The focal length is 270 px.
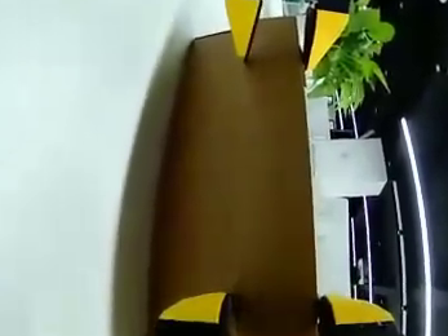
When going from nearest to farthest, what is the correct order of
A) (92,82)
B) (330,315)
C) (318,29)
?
(330,315)
(92,82)
(318,29)

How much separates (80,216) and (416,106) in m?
4.158

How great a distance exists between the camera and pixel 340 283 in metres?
0.997

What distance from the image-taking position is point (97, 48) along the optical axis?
0.117 m

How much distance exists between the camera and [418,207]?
3.185 m

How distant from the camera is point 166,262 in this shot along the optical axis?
0.136 m

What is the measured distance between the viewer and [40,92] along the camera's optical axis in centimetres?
8.6

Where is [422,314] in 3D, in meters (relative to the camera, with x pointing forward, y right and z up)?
(2.787, 2.852, -2.207)

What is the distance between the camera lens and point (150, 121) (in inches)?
6.48

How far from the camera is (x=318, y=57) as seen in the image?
0.168 m

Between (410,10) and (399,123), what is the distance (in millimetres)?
1862

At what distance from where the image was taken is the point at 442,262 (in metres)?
2.484

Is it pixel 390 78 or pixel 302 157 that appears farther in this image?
pixel 390 78

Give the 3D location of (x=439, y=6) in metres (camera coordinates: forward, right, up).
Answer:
(1.990, 2.400, 1.964)

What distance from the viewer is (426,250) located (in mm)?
2905

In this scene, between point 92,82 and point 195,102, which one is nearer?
point 92,82

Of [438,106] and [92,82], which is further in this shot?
[438,106]

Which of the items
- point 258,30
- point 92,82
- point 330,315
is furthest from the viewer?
point 258,30

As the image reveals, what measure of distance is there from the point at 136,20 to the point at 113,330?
0.173 meters

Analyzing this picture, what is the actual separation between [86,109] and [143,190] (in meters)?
0.060

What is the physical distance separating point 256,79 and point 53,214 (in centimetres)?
14.1

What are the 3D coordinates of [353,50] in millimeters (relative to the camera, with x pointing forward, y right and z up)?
(596, 321, 306)

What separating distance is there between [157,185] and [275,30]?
0.144 meters
